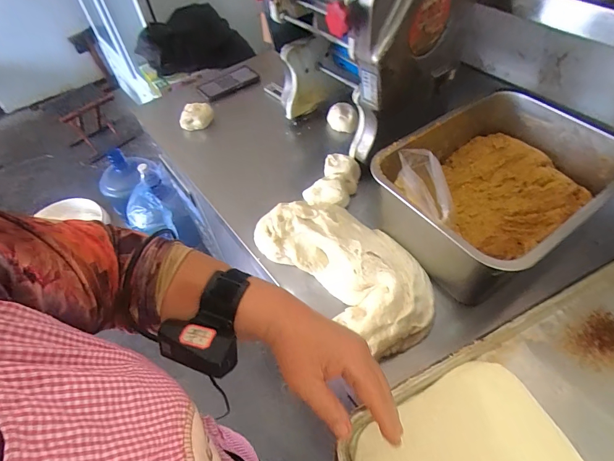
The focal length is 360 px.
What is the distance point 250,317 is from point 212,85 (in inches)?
33.07

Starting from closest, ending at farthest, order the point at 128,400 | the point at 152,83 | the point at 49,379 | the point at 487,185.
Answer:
the point at 49,379 → the point at 128,400 → the point at 487,185 → the point at 152,83

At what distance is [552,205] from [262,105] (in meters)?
0.692

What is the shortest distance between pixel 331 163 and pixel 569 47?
1.995 ft

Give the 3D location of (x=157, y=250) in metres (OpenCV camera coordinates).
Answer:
(-0.145, 0.019, 0.345)

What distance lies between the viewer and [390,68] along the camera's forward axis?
56.0cm

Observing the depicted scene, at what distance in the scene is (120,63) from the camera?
5.925 ft

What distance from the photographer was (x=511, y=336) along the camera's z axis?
40.4 cm

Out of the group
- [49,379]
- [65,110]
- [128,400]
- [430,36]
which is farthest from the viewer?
[65,110]

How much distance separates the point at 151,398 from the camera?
0.746 feet

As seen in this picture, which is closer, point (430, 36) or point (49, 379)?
point (49, 379)

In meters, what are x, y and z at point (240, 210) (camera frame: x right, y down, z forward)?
(-0.188, -0.057, 1.004)

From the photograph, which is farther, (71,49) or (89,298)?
(71,49)

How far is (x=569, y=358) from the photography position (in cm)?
39.3

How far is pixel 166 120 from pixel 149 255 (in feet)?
2.148

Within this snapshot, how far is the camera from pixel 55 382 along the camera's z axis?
0.607ft

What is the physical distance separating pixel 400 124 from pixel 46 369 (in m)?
0.674

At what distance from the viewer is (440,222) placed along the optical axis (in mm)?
462

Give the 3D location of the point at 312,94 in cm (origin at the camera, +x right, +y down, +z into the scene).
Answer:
(1.3, -33.4, 87.1)

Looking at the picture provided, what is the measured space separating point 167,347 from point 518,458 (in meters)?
0.342

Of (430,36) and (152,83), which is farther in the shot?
(152,83)

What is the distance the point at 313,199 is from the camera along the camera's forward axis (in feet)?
2.285

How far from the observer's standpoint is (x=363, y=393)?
28.5 centimetres
